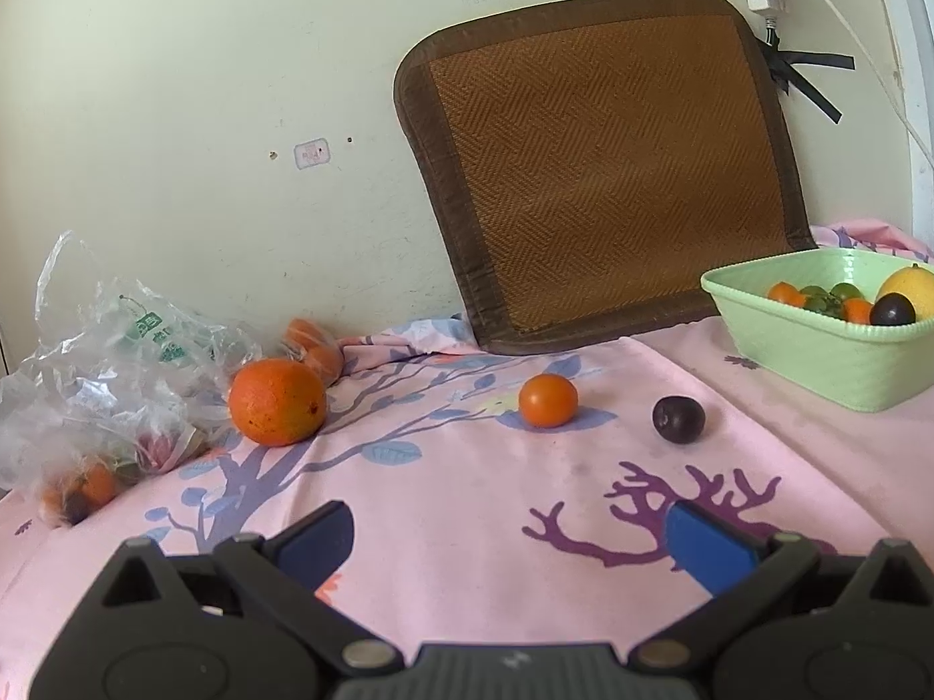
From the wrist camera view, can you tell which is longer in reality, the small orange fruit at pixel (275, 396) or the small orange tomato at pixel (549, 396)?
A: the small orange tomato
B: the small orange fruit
B

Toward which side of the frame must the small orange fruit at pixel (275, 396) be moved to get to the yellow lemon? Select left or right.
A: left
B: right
B

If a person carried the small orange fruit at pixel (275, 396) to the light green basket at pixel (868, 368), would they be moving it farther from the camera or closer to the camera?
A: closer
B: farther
A

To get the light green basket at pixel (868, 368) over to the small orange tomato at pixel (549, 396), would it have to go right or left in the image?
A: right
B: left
B

